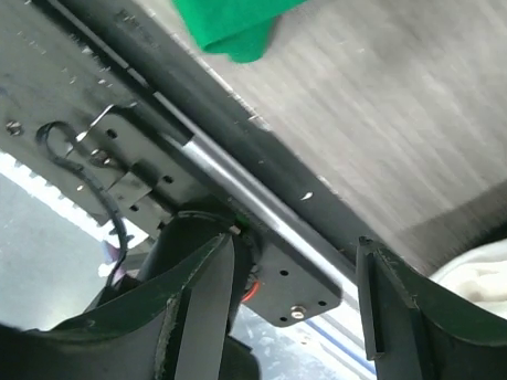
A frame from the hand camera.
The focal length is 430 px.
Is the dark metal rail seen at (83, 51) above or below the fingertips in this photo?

above

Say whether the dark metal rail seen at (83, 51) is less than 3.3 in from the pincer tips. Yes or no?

no

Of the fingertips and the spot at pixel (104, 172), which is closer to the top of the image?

the spot at pixel (104, 172)

